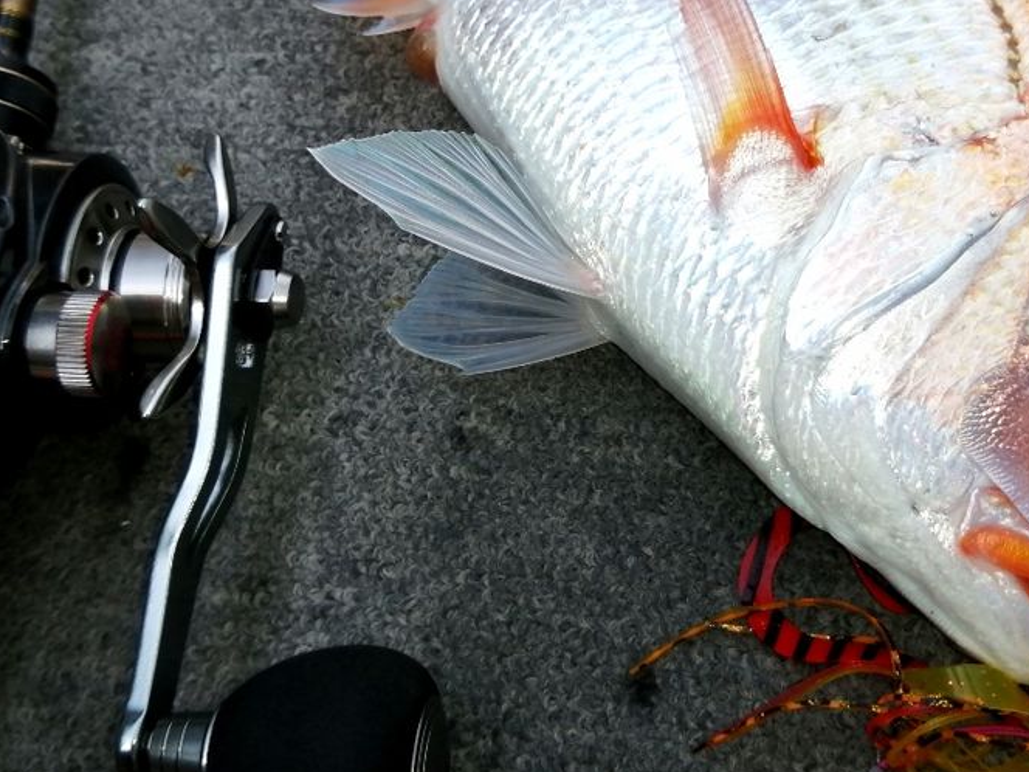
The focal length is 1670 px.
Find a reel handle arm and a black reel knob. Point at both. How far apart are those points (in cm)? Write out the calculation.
Reel handle arm: pixel (205, 468), depth ≈ 27.2 cm
Black reel knob: pixel (320, 761), depth ≈ 24.6 cm
Offset in the image plane ≈ 4.6 cm
Depth offset = 27.2 − 24.6 = 2.6 cm
Distance = √(offset in the image plane² + depth offset²) = √(4.6² + 2.6²) = 5.3 cm
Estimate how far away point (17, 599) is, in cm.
31.2
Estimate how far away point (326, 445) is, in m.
0.313
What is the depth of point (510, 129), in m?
0.295
